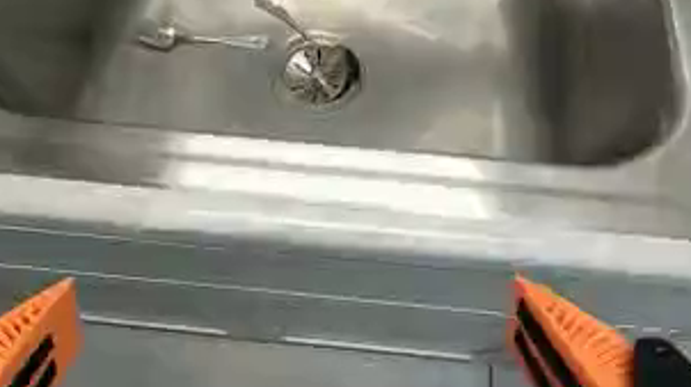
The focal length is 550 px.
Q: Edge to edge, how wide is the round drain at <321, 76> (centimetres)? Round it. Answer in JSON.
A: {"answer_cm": 8}
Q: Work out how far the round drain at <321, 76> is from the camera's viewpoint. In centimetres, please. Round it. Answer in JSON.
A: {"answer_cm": 59}
